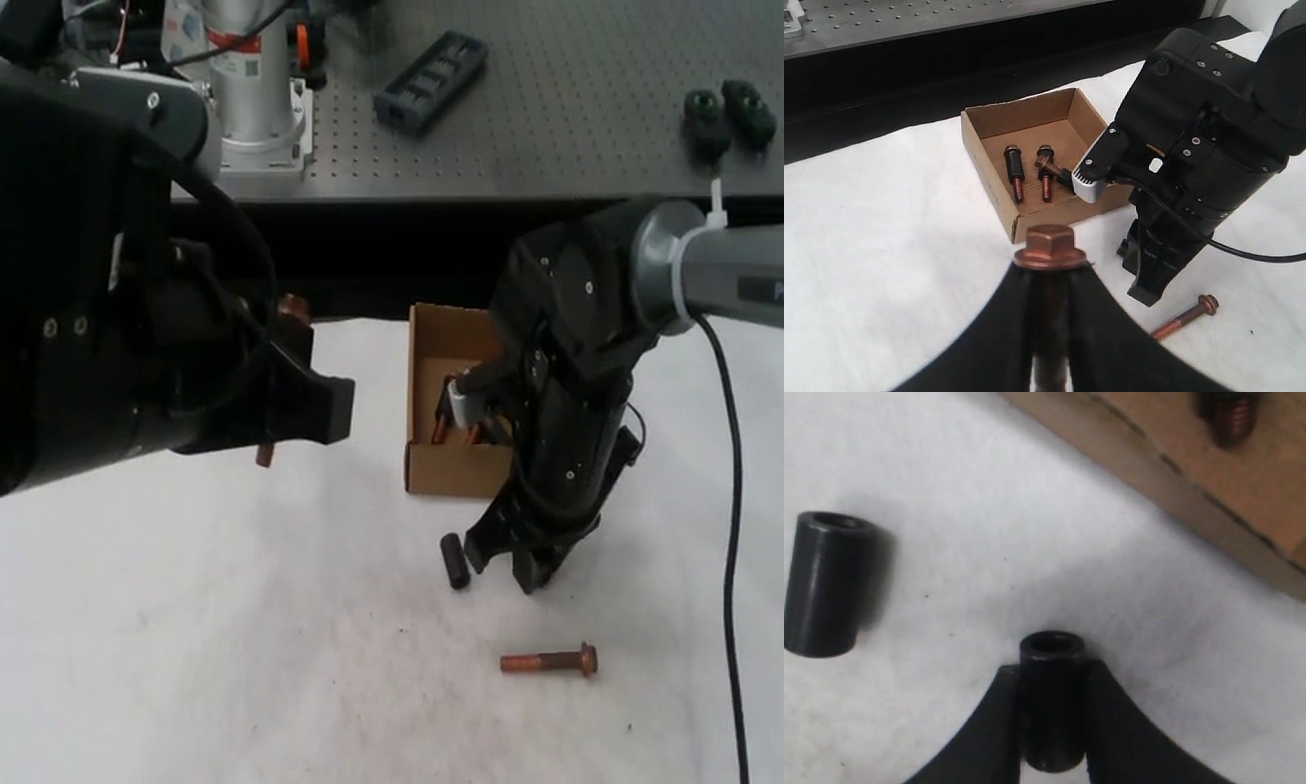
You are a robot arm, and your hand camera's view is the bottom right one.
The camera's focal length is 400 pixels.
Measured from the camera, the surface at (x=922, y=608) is 11.2 cm away.
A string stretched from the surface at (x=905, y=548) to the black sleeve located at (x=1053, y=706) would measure 5.6 cm.
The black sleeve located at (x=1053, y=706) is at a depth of 10.1 cm.
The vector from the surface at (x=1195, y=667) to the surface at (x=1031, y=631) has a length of 5.0 cm.
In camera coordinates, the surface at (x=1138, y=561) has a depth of 11.0 cm.
